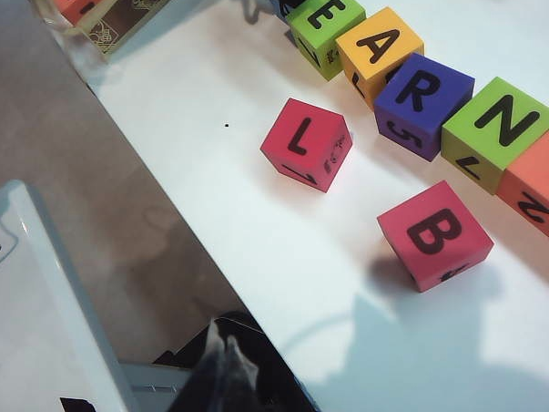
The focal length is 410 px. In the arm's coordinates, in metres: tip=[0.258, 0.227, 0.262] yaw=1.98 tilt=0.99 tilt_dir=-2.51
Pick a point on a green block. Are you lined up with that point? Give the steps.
Green block: pixel (325, 20)
Where the gripper would land if it went straight down: (361, 367)
Gap right in the picture ≈ -0.001 m
Gap up in the picture ≈ 0.271 m
Picture right, in the arm's axes = (cos(yaw), sin(yaw)) = (cos(1.98), sin(1.98)) = (-0.398, 0.917)
Picture up, in the arm's axes = (-sin(yaw), cos(yaw)) = (-0.917, -0.398)
Move = gap right × picture right + gap up × picture up = -0.001 × (-0.398, 0.917) + 0.271 × (-0.917, -0.398) = (-0.248, -0.109) m
Goal = tip + move = (0.258, 0.227) + (-0.248, -0.109) = (0.010, 0.118) m
Length of the move = √((-0.248)² + (-0.109)²) = 0.271 m
Lined up (within 0.02 m)? 0.271 ≥ 0.02, so no
